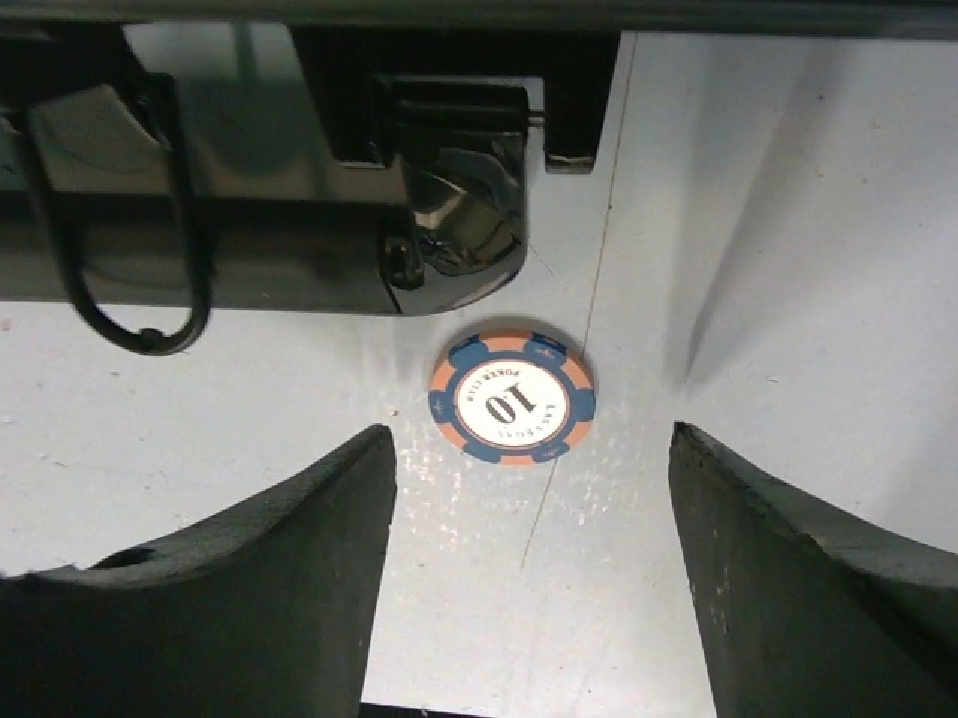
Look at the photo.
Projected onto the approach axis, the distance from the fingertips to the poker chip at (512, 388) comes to 1.2 centimetres.
